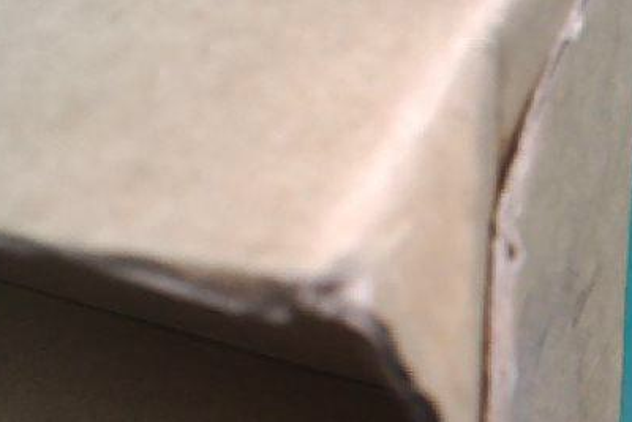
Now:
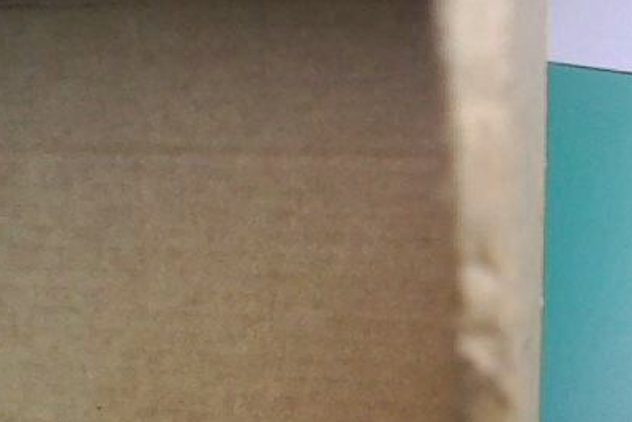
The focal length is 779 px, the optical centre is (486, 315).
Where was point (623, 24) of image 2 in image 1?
out of view
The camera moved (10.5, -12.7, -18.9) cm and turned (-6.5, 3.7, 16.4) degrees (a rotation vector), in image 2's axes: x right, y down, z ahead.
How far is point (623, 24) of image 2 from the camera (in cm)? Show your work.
Same point in image 1: out of view, so can't triangulate
Depth ~ 54.5 cm
